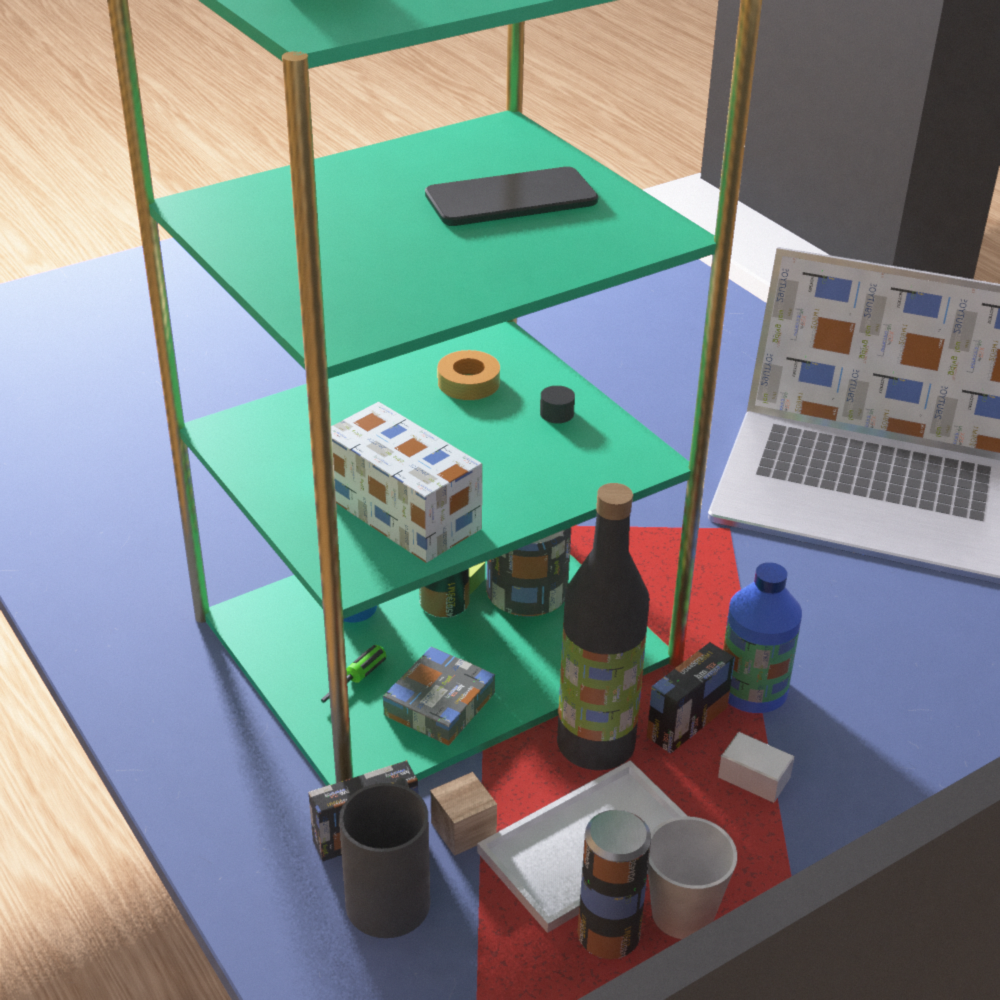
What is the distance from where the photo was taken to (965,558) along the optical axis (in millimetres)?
1694

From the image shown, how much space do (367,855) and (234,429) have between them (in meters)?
0.445

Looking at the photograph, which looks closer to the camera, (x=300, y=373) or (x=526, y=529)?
(x=526, y=529)

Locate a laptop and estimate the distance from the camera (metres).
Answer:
[873, 416], 1.873 metres

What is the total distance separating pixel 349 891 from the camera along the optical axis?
1285mm

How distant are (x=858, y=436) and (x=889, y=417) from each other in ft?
0.142

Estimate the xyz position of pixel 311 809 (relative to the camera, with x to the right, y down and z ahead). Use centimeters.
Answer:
(-16.6, 27.2, 134.7)

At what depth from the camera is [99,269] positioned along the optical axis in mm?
2204

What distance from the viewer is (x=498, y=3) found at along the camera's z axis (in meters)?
1.049

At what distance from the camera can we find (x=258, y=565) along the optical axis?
168.5cm

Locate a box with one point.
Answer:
[406, 481]

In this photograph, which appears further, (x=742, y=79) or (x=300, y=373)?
(x=300, y=373)

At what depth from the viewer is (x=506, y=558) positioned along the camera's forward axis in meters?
1.561

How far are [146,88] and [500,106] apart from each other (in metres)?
1.060

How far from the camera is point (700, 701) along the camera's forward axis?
146.5cm

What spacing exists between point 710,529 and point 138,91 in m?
0.814

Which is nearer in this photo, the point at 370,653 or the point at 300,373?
the point at 370,653

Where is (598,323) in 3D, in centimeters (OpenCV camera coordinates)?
(13.5, -24.3, 210.5)

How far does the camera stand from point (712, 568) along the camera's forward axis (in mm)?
1691
